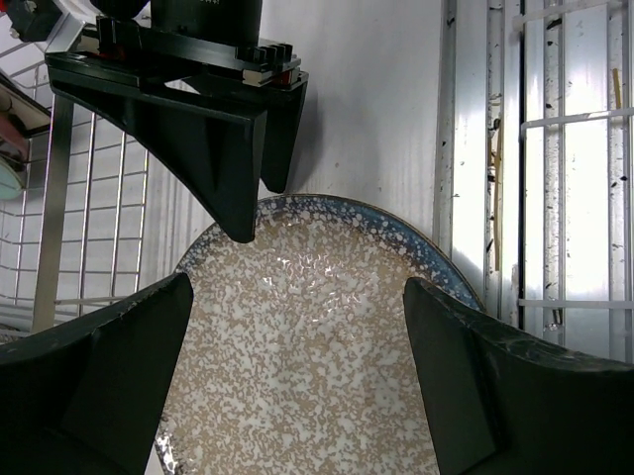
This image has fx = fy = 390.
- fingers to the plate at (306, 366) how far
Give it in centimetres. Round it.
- approximately 14 cm
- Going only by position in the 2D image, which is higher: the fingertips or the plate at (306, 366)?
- the fingertips
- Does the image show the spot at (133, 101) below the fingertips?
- no
